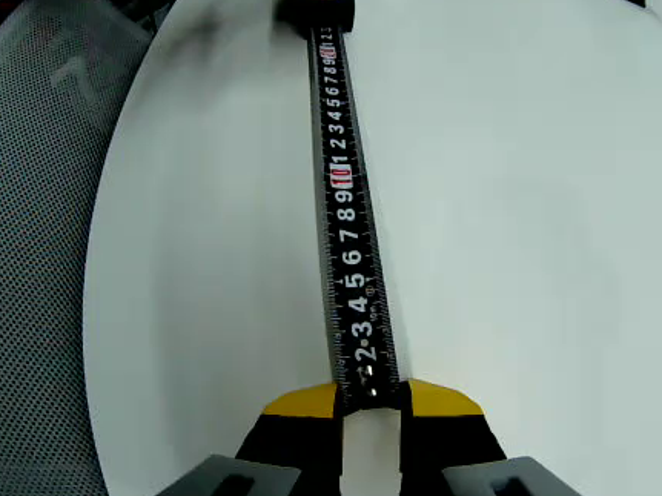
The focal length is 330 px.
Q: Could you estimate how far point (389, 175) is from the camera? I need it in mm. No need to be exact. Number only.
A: 157
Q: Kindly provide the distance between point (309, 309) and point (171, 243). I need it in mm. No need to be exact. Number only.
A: 89
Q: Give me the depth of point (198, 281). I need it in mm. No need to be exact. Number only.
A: 158
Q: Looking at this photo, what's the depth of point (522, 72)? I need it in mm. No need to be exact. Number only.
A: 163
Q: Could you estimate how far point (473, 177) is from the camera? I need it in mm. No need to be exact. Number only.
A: 149
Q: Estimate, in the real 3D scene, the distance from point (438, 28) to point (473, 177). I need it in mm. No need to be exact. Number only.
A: 130
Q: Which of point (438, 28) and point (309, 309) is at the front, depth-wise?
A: point (309, 309)
